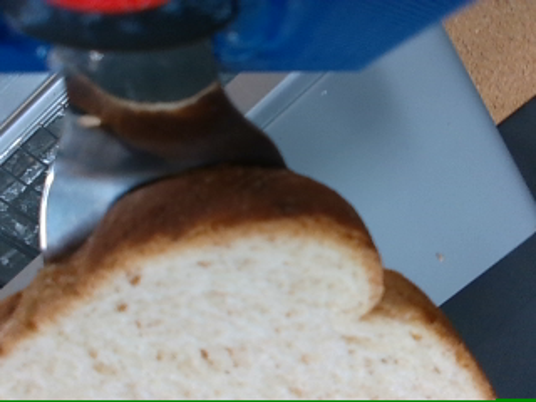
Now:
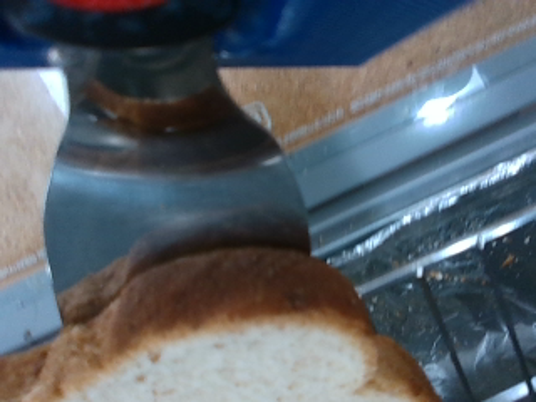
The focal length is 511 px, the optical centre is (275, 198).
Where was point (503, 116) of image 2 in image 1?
out of view
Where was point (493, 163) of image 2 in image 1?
out of view
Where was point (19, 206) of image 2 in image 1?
out of view
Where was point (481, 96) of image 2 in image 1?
out of view
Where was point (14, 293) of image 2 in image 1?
out of view
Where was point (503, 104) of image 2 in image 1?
out of view
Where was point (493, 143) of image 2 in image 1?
out of view
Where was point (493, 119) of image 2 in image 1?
out of view
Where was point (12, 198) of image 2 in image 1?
out of view
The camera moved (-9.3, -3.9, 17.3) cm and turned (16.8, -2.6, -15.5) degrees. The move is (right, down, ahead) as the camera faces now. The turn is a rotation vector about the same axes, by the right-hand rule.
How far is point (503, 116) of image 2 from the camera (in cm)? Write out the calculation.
Match in image 1: out of view, so can't triangulate
Depth by eye ~ 18.8 cm
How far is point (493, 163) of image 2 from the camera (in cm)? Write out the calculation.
Match in image 1: out of view, so can't triangulate
Depth by eye ~ 18.0 cm
